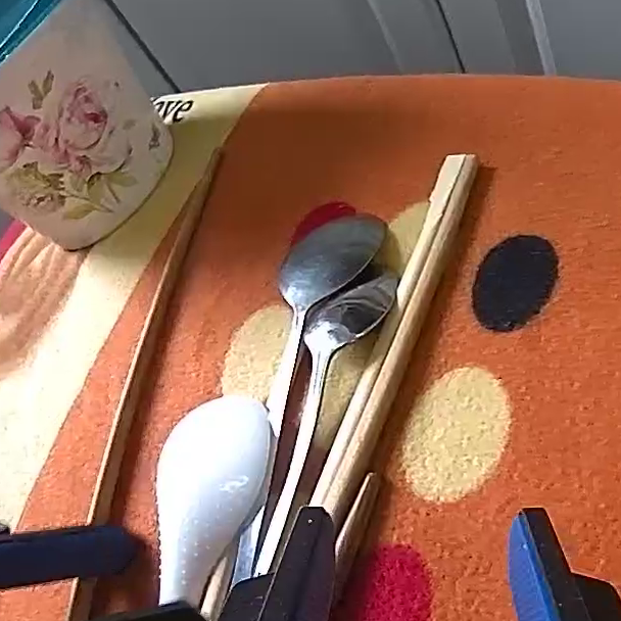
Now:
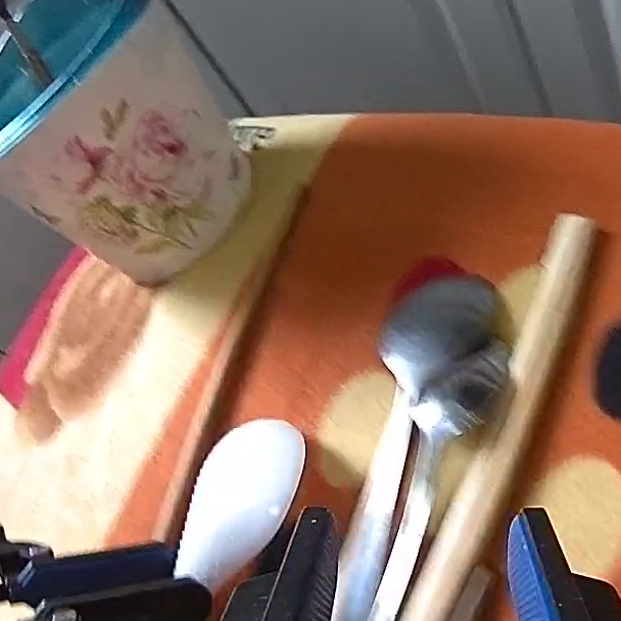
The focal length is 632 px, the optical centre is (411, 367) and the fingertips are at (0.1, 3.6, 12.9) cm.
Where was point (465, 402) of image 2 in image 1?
[352, 325]
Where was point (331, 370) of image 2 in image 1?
[236, 308]
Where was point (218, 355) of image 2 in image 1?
[140, 310]
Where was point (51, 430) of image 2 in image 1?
out of view
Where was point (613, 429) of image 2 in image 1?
[491, 341]
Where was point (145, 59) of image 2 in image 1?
[70, 34]
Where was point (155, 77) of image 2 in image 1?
[79, 50]
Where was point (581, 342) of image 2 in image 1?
[462, 265]
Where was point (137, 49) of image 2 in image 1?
[63, 25]
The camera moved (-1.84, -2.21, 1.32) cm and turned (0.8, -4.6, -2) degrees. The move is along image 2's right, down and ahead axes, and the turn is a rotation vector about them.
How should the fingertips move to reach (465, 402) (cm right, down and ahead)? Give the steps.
Same point in image 1: (352, 325)
Lens distortion: small
Corrected for the turn = (352, 325) rotated by (-0.8, 4.6, 2) degrees = (404, 333)
Shift in y = 333 − 402 = -69 px
Pixels from centre = 333 − 367 = -34 px
Depth = (focal length × move down − pixels from centre × move ahead) ÷ shift = (632 × (-2.21) − (-34) × 1.32) ÷ (-69) = (-1396.72 − (-44.88)) ÷ (-69) = -1351.84 ÷ (-69) = 19.6 cm
Right of the camera = (x − centre x) × depth ÷ focal length = (465 − 411) × 19.6 ÷ 632 = 1.7 cm
Down from the camera = (y − centre y) × depth ÷ focal length = (402 − 367) × 19.6 ÷ 632 = 1.1 cm
Offset = (right, down, depth) − fingertips = (1.7, 1.1, 19.6) − (0.1, 3.6, 12.9) = (1.6, -2.5, 6.7) cm
Would closing now pinch that exact spot? no
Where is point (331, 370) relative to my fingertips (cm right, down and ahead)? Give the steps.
Same point in image 1: (236, 308)
Lens distortion: small
Corrected for the turn = (236, 308) rotated by (-0.8, 4.6, 2) degrees = (292, 313)
Shift in y = 313 − 370 = -57 px
Pixels from centre = 313 − 367 = -54 px
Depth = (focal length × move down − pixels from centre × move ahead) ÷ shift = (632 × (-2.21) − (-54) × 1.32) ÷ (-57) = (-1396.72 − (-71.28)) ÷ (-57) = -1325.44 ÷ (-57) = 23.3 cm
Right of the camera = (x − centre x) × depth ÷ focal length = (331 − 411) × 23.3 ÷ 632 = -2.9 cm
Down from the camera = (y − centre y) × depth ÷ focal length = (370 − 367) × 23.3 ÷ 632 = 0.1 cm
Offset = (right, down, depth) − fingertips = (-2.9, 0.1, 23.3) − (0.1, 3.6, 12.9) = (-3.0, -3.5, 10.4) cm
Would closing now pinch that exact spot? no
